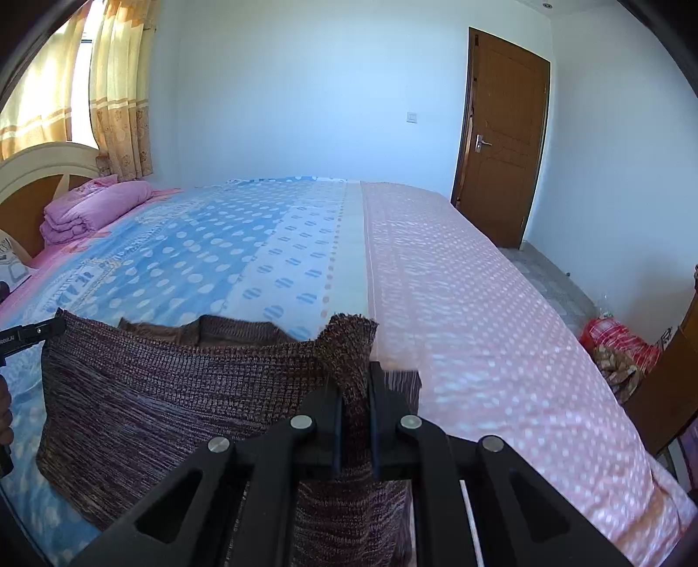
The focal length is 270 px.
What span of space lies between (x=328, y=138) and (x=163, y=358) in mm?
2100

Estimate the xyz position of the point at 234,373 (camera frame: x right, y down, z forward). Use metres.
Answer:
(-0.094, 0.058, 0.193)

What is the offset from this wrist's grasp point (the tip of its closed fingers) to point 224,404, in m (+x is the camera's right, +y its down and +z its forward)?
(-0.100, 0.044, 0.051)

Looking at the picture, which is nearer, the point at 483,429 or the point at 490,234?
the point at 483,429

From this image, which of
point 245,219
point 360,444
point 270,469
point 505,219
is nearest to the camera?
point 270,469

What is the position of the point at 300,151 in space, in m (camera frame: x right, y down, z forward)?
(-0.409, -1.183, 1.877)

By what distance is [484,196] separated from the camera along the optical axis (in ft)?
6.71

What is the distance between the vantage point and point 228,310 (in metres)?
0.37

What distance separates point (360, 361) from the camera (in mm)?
115

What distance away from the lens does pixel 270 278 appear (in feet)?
1.45

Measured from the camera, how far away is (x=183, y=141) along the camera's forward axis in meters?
1.70

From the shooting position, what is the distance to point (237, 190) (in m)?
1.03

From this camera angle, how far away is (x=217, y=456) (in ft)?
0.19

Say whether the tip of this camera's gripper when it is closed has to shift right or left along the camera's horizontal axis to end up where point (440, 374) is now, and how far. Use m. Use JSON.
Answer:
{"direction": "right", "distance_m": 0.103}

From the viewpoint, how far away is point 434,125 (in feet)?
5.77

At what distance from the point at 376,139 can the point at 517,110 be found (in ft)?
4.39

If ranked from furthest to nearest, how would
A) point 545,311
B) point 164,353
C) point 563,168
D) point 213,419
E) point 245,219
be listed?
point 563,168 > point 245,219 > point 545,311 > point 164,353 > point 213,419

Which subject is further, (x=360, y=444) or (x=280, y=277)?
(x=280, y=277)

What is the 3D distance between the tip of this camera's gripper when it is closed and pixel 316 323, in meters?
0.23

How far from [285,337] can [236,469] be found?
26.2cm

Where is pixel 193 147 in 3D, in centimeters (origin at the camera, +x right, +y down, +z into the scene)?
(-138.4, -133.0, 174.8)

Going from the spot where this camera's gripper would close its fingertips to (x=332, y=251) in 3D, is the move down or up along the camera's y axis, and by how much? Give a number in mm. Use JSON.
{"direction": "up", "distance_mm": 137}

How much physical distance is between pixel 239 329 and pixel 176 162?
2.41m

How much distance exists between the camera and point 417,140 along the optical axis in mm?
1839

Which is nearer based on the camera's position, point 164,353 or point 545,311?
point 164,353

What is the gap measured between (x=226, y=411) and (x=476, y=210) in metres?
2.46

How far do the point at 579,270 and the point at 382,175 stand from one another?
5.994 feet
